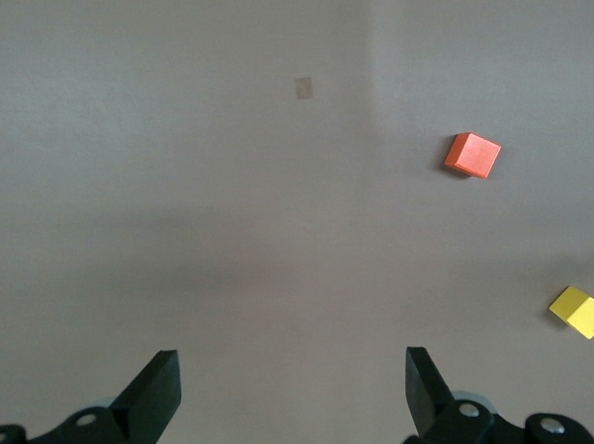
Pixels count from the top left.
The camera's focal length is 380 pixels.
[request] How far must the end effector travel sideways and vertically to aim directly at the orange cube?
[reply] Right by 21.9 centimetres, up by 11.0 centimetres
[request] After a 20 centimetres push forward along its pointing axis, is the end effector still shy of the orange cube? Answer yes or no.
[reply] Yes
